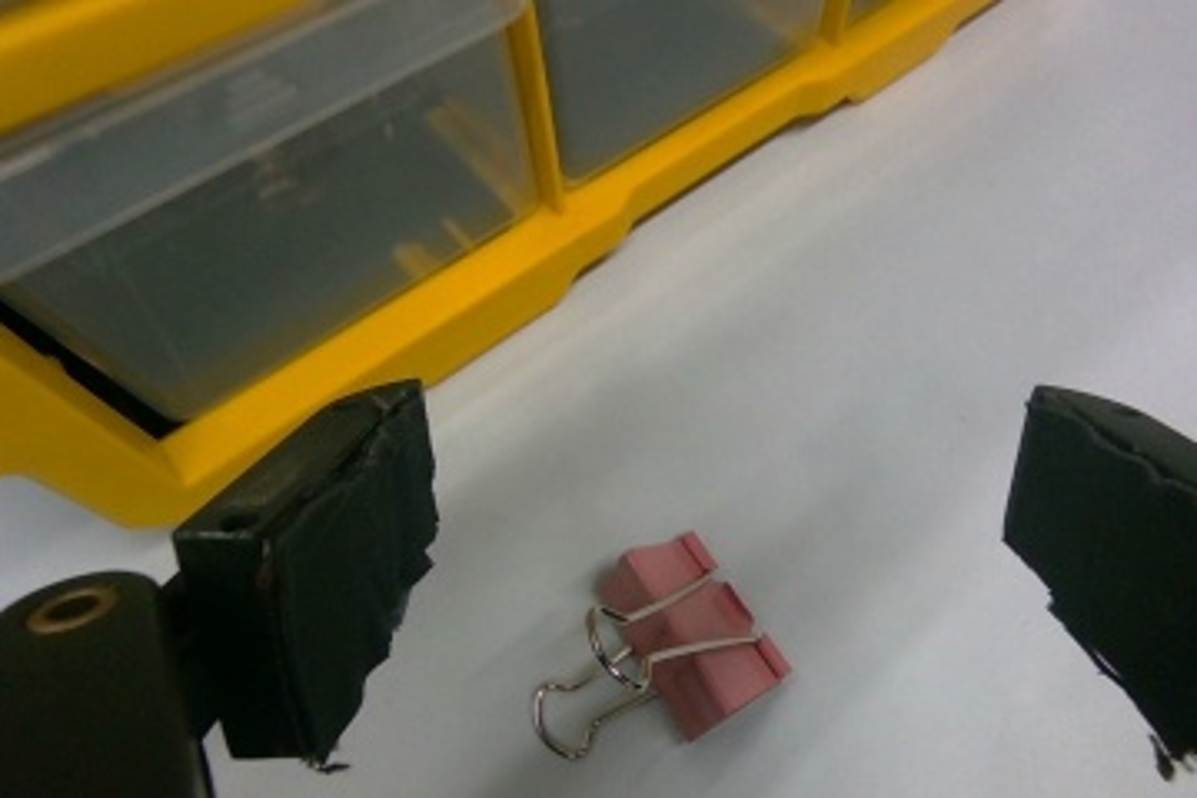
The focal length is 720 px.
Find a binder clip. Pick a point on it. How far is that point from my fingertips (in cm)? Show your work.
Where the fingertips would meet: at (716, 447), depth ≈ 11.4 cm
Binder clip: at (696, 660), depth ≈ 15.6 cm
Forward = object depth − fingertip depth = 15.6 − 11.4 = 4.2 cm
Right of the fingertips ≈ -0.1 cm
Down from the fingertips ≈ 4.9 cm
Straight-line distance = √(forward² + right² + down²) = √(4.2² + (-0.1)² + 4.9²) = 6.5 cm
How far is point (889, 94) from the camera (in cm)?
27.6
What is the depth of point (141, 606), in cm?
6.1
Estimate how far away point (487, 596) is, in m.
0.18
